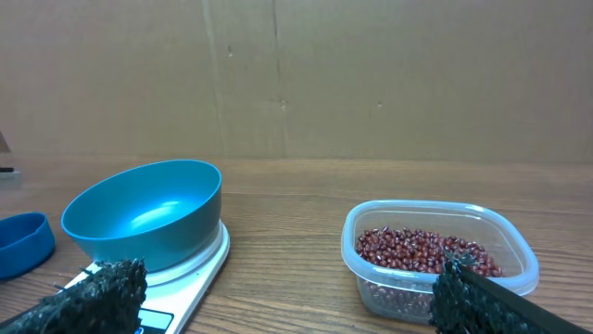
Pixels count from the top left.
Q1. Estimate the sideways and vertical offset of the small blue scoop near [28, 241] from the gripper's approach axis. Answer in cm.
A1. 33.1 centimetres left, 16.7 centimetres down.

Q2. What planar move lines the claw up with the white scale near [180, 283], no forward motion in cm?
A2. 12.1 centimetres left, 17.3 centimetres down.

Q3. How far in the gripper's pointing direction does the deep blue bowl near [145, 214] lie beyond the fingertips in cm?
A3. 26.6 centimetres.

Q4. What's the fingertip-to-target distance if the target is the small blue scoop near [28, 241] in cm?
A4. 43.2 centimetres.

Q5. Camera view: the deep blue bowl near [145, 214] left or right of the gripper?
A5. Left.

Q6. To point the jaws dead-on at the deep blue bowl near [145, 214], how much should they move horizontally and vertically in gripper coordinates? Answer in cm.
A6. 20.3 centimetres left, 15.6 centimetres down.

